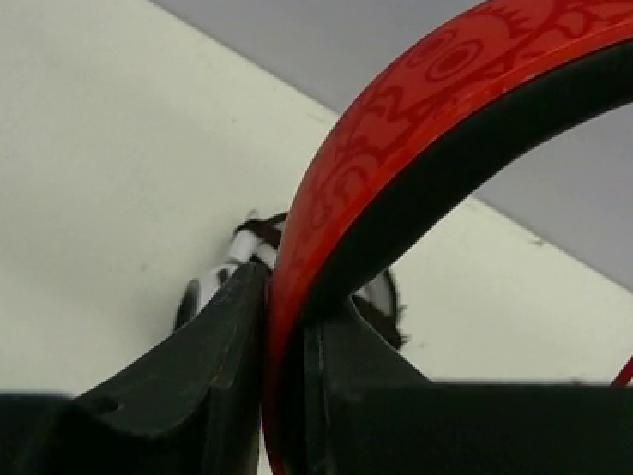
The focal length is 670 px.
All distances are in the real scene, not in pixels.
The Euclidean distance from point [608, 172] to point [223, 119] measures 35.7 centimeters.
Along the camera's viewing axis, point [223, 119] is 61.7 centimeters out.
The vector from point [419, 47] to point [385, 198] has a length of 3.0 centimeters.
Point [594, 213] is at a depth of 65.8 centimeters.
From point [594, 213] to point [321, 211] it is 61.5 centimeters.
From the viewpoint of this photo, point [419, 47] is 11.1 centimeters away.
